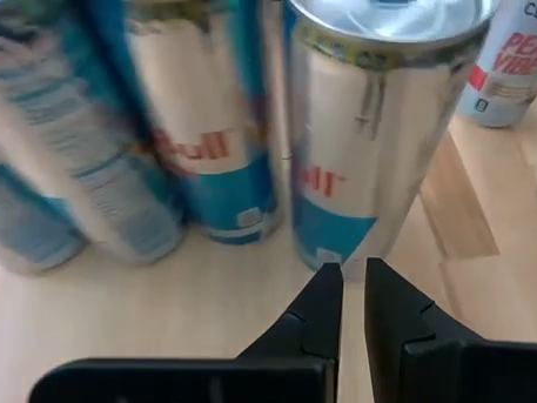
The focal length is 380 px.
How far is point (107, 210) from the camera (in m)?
0.151
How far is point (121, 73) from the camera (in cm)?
11.5
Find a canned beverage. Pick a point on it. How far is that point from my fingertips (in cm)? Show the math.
Where the fingertips would meet: at (342, 281), depth ~ 11.0 cm
Canned beverage: at (15, 41), depth ~ 9.3 cm
Forward = object depth - fingertip depth = 9.3 - 11.0 = -1.7 cm
Right of the fingertips ~ -8.2 cm
Down from the fingertips ~ -6.2 cm
Total distance = sqrt(forward**2 + right**2 + down**2) = sqrt((-1.7)**2 + (-8.2)**2 + (-6.2)**2) = 10.4 cm
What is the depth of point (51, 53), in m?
0.101
